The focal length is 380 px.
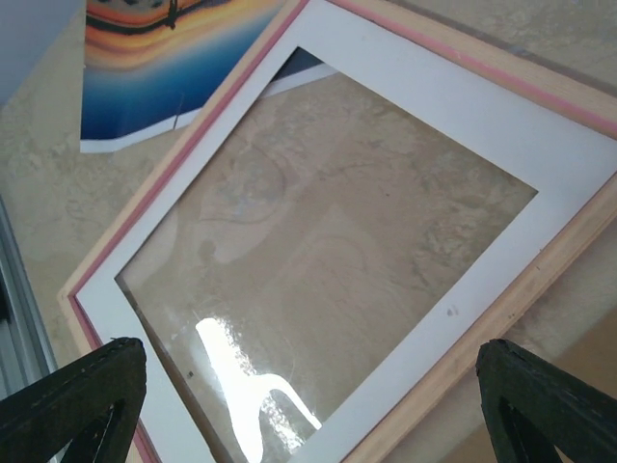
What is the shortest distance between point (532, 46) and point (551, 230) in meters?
0.141

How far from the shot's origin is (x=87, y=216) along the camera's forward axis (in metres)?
0.457

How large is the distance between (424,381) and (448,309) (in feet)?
0.166

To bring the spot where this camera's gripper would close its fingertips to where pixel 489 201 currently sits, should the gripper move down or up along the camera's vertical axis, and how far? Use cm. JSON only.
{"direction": "up", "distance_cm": 5.3}

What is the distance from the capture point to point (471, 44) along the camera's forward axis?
0.294 metres

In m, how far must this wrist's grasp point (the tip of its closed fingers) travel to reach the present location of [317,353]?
0.202

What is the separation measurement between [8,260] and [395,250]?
528 mm

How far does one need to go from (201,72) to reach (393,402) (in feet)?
1.280

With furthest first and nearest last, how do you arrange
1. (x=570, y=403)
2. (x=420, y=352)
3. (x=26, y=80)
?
(x=26, y=80) → (x=420, y=352) → (x=570, y=403)

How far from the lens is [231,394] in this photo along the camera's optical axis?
31.0 centimetres

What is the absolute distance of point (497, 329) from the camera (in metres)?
0.240

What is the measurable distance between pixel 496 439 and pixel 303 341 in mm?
219

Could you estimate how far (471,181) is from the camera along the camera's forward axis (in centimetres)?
27.1

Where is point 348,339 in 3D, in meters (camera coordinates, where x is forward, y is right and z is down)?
(0.280, 0.029, 0.081)

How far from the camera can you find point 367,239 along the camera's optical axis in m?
0.294

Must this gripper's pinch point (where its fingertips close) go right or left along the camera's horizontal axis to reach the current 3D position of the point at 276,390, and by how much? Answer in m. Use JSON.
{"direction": "left", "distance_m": 0.026}

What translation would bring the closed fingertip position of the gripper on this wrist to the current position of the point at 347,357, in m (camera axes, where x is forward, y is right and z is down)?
(0.182, 0.028, 0.061)

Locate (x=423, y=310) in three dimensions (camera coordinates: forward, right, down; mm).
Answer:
(263, 80, 56)

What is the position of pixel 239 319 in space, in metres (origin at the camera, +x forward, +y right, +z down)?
(0.326, -0.060, 0.078)

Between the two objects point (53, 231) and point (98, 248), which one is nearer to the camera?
point (98, 248)

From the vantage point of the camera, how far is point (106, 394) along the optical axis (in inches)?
3.04

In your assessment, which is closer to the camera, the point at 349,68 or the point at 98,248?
the point at 349,68

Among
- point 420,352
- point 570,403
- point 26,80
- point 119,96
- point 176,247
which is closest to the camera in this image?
point 570,403

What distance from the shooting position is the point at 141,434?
33.0 cm

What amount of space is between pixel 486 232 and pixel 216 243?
0.232m

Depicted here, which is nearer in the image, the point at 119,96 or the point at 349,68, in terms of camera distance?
the point at 349,68

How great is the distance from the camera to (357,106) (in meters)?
0.330
